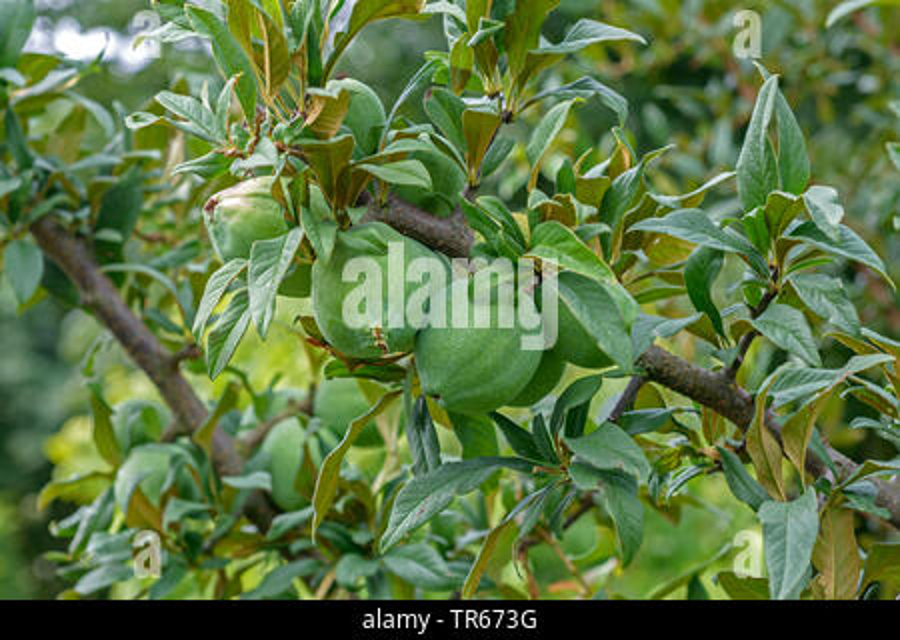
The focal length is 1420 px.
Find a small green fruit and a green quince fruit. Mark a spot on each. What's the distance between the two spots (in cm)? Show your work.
Small green fruit: pixel (377, 309), depth: about 67.8 cm
Green quince fruit: pixel (477, 357), depth: about 67.3 cm
Offset across the image: about 5.3 cm
Depth offset = 67.8 - 67.3 = 0.5 cm
Straight-line distance = sqrt(offset across the image^2 + depth offset^2) = sqrt(5.3^2 + 0.5^2) = 5.3 cm
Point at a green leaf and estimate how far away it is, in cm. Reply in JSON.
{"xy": [437, 495], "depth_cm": 69.9}
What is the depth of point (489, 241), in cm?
69.2
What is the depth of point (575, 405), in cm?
73.1
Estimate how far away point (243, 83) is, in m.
0.699
